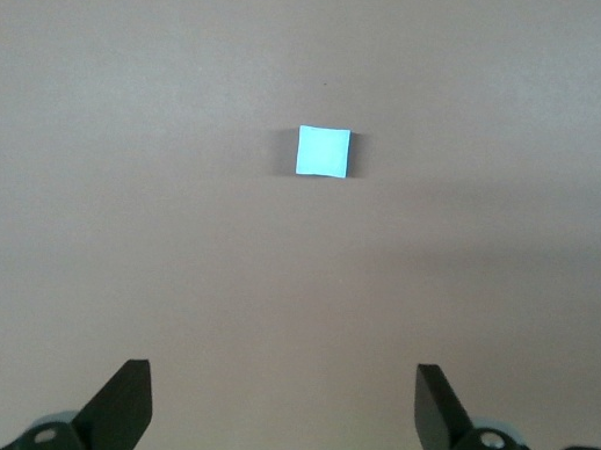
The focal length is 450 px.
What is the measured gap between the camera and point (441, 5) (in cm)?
55.9

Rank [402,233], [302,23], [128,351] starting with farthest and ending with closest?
[128,351]
[402,233]
[302,23]

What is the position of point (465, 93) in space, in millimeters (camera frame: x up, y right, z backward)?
(172, 216, -577)

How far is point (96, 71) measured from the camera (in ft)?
1.966

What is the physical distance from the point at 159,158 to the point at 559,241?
55.8cm

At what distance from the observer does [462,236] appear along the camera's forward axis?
1.999 ft

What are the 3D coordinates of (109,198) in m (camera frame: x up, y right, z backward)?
(0.036, -0.265, -0.629)

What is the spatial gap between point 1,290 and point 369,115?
584 millimetres

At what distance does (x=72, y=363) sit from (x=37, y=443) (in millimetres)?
659

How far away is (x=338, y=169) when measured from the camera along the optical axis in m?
0.546

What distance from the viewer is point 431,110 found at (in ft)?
1.913

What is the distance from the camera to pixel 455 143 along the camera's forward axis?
0.588m

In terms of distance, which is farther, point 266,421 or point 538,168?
point 266,421

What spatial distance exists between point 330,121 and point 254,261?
218mm

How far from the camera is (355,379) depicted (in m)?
0.655

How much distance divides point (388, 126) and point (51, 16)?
0.465 meters

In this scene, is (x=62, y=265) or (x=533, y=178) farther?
(x=62, y=265)

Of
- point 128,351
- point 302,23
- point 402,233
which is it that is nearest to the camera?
point 302,23

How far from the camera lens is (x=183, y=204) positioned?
62.4 centimetres

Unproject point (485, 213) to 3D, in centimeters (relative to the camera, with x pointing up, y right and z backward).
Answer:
(1.5, 25.1, -60.2)

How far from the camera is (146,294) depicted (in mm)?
651

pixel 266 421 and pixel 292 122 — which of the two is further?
pixel 266 421

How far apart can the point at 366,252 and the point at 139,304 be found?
1.092 feet
